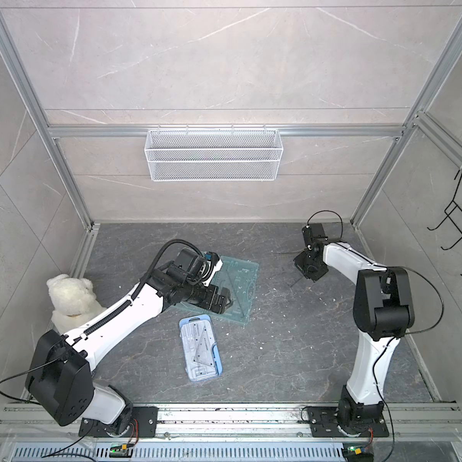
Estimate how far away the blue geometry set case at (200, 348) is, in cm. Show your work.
Opposite edges: (196, 315), (205, 380)
Physical span ~ 20.0 cm
Apparent span = sqrt((205 - 196)**2 + (380 - 315)**2) = 66 px
Focal length ~ 280 px
Distance = focal length * physical span / apparent span = 280 * 20.0 / 66 = 84.8 cm
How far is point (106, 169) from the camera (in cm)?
106.7
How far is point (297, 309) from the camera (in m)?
0.970
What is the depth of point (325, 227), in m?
1.217
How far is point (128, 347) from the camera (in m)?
0.889
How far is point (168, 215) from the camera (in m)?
1.255
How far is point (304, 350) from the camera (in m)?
0.879
